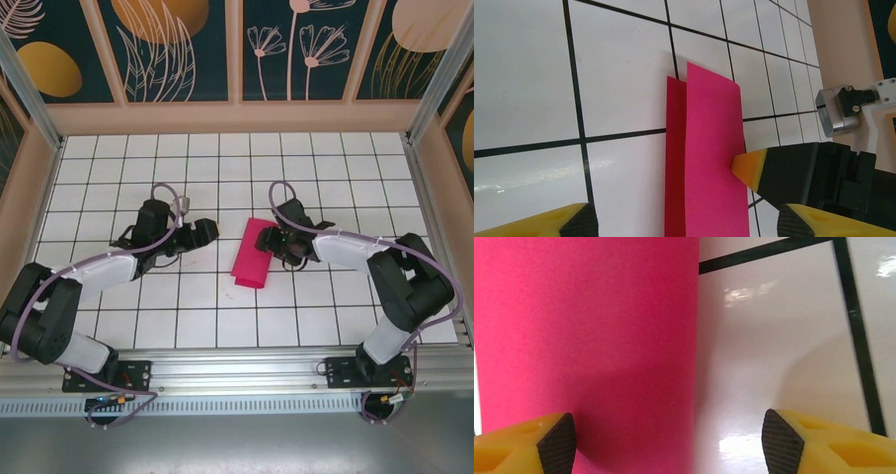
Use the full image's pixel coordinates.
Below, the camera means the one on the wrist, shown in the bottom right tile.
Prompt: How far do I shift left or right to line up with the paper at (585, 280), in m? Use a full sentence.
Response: Seen from the wrist camera, the paper at (585, 280) is offset from the fingertips by 0.024 meters left.

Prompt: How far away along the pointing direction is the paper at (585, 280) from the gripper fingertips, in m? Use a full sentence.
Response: The along-axis distance from the fingertips to the paper at (585, 280) works out to 0.015 meters.

